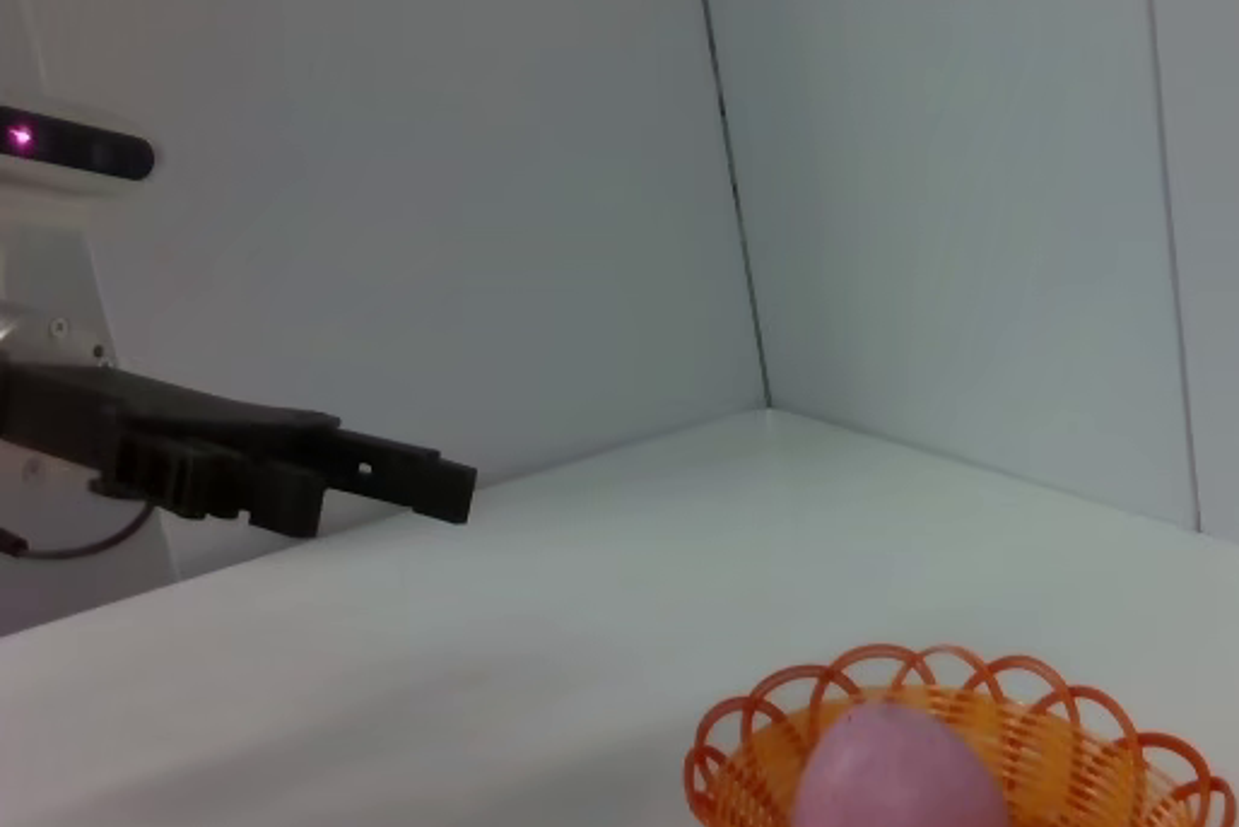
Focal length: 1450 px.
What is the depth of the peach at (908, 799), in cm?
41.6
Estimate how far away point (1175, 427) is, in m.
0.683
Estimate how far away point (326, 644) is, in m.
0.718
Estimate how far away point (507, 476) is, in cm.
94.3
